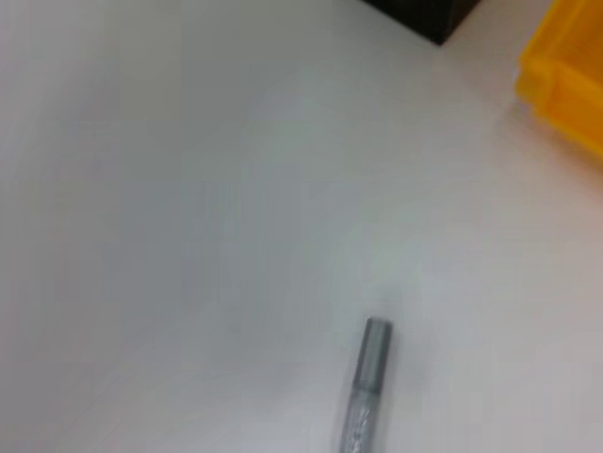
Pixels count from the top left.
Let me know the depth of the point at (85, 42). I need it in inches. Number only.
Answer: 13.4
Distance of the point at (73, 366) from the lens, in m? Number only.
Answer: 0.286
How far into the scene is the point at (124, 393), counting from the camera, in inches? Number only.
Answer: 11.0
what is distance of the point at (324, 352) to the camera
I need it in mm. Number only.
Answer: 274
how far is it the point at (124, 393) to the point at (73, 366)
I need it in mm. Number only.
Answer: 30
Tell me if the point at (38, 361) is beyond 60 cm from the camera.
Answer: No.
